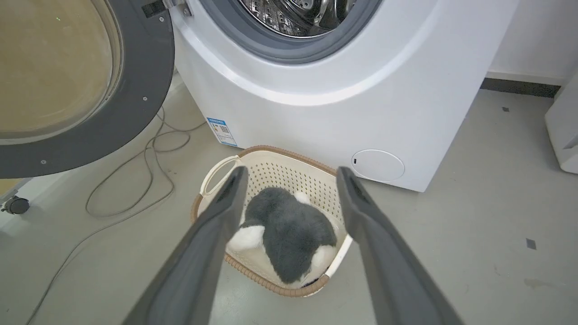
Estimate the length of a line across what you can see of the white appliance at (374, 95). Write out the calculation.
Actual size ≈ 59.5 cm
Endpoints: (193, 95), (474, 95)
Size in pixels = 474 − 193 = 281 px
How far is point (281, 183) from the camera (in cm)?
57.2
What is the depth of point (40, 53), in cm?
30.5
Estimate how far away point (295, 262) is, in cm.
37.3
